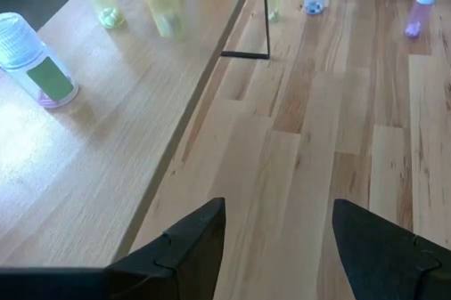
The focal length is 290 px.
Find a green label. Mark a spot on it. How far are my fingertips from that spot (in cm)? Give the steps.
Where the fingertips would meet: at (285, 213), depth ≈ 11.0 cm
Green label: at (47, 76), depth ≈ 20.7 cm
Ahead = object depth − fingertip depth = 20.7 − 11.0 = 9.7 cm
Right of the fingertips ≈ -16.3 cm
Down from the fingertips ≈ -8.2 cm
Total distance = √(ahead² + right² + down²) = √(9.7² + (-16.3)² + (-8.2)²) = 20.7 cm
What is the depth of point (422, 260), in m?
0.062
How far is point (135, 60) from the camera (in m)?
0.248
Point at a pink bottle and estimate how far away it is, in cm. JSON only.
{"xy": [414, 30], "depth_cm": 43.9}
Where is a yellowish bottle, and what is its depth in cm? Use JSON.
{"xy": [110, 17], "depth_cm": 27.7}
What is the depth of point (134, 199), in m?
0.178
